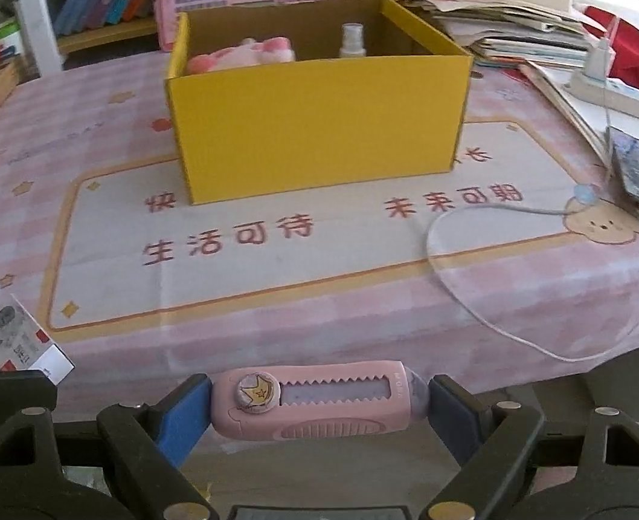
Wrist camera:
Operator: How far into the scene is the spot at 189,297, counting from the camera?
a) 62.5 cm
b) 30.6 cm
c) 127.8 cm
d) 261.1 cm
Robot: b
Operator: How far is the spot at 85,317 away from the spot at 170,199?
a) 3.7 cm
b) 13.6 cm
c) 7.0 cm
Robot: b
Operator: How far away from the viewer does the spot at 85,317 sit?
a) 19.6 cm
b) 29.1 cm
Robot: b
Operator: Please report the distance between the lens and the spot at 200,138.
a) 21.2 cm
b) 32.9 cm
Robot: b
Operator: Along the viewing direction, how far away is the spot at 89,390?
a) 116.3 cm
b) 57.9 cm
c) 28.8 cm
Robot: c
Operator: Which object has the greater depth, the spot at 540,120 or the spot at 170,199?
a) the spot at 540,120
b) the spot at 170,199
Robot: a
Operator: Give the 3D distance separating the spot at 189,297 and the spot at 89,390.
a) 10.5 cm
b) 6.5 cm
c) 16.8 cm
d) 27.0 cm
Robot: a
Operator: I'd like the distance from the camera to the spot at 70,253.
a) 33.6 cm
b) 13.9 cm
c) 21.6 cm
d) 52.1 cm
Robot: a
